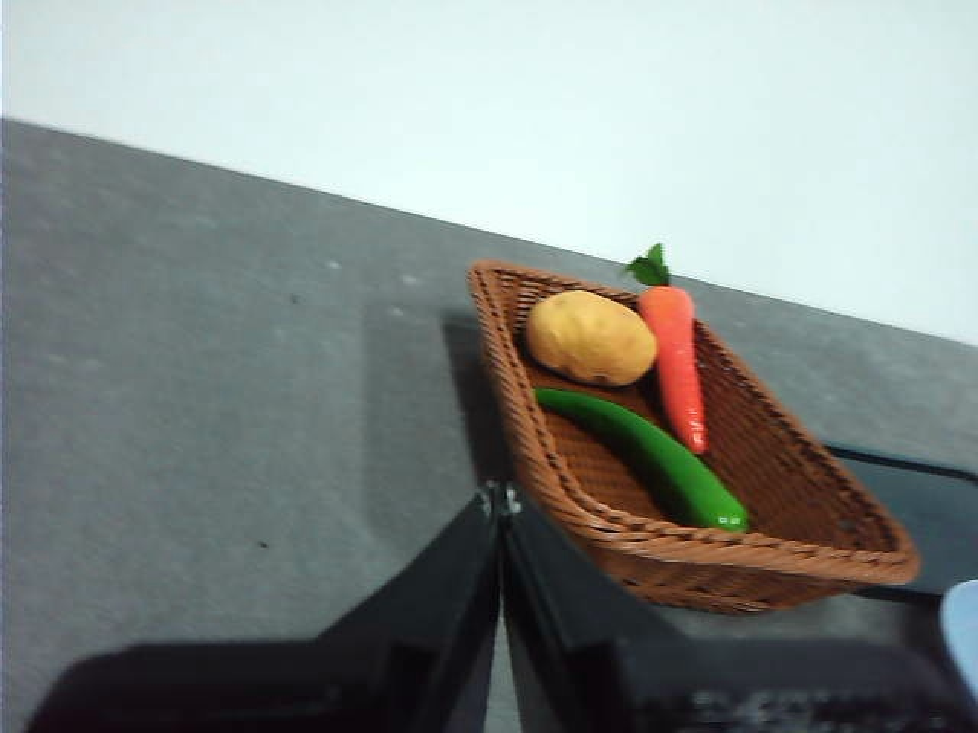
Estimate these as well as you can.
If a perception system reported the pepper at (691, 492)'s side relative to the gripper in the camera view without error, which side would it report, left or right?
right
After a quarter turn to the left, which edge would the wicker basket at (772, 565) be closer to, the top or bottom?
top
